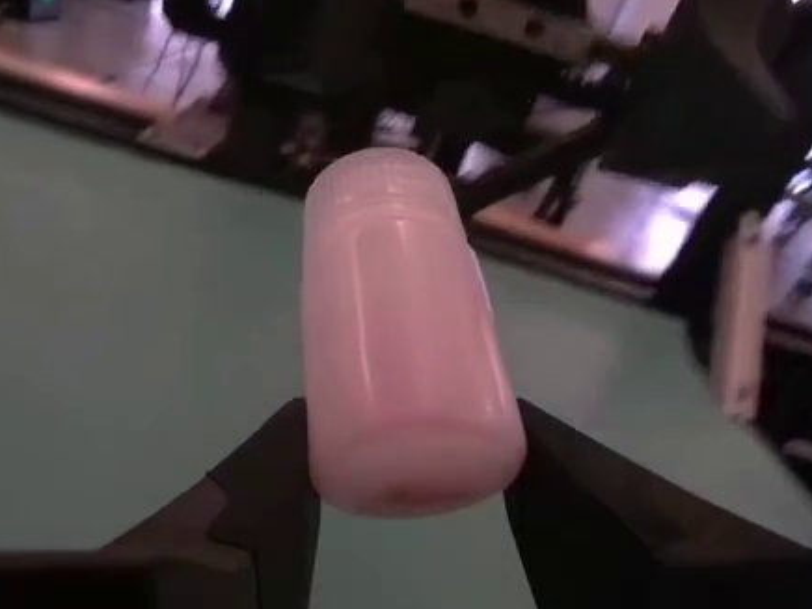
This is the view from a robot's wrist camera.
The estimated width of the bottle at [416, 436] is 1.2 inches.
